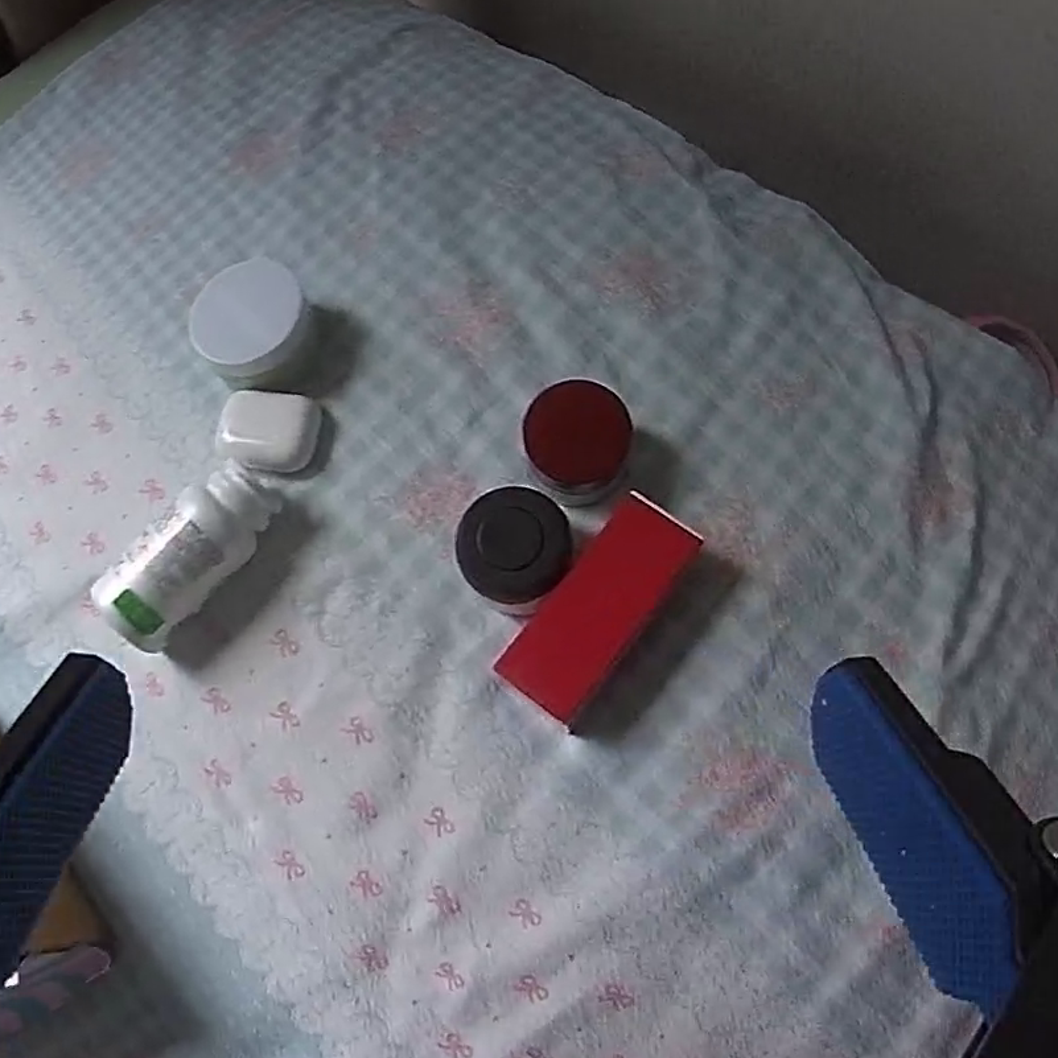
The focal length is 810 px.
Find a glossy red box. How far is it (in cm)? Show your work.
Pixel: (577, 637)
Edges: (530, 698), (667, 514)
Size in the image = sqrt((667 - 530)^2 + (698 - 514)^2) = 229 px
True size ≈ 10.2 cm
Depth = focal length * true size / size in the image = 810 * 10.2 / 229 = 36.1 cm
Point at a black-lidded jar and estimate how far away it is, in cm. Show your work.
Pixel: (511, 535)
Edges: (469, 506), (556, 583)
Size in the image = sqrt((556 - 469)^2 + (583 - 506)^2) = 116 px
True size ≈ 5.2 cm
Depth = focal length * true size / size in the image = 810 * 5.2 / 116 = 36.3 cm
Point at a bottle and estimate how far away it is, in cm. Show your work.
Pixel: (202, 542)
Edges: (156, 525), (217, 583)
Size in the image = sqrt((217 - 156)^2 + (583 - 525)^2) = 84 px
True size ≈ 4.1 cm
Depth = focal length * true size / size in the image = 810 * 4.1 / 84 = 39.5 cm
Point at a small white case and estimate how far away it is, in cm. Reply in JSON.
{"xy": [262, 428], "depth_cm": 42.8}
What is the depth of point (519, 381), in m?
0.435
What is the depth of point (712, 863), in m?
0.315
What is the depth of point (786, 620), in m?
0.358
